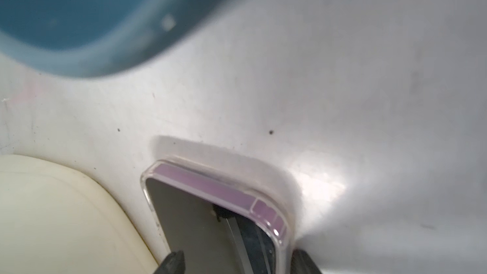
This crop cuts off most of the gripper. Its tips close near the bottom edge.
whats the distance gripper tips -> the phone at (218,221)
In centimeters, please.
1.9 cm
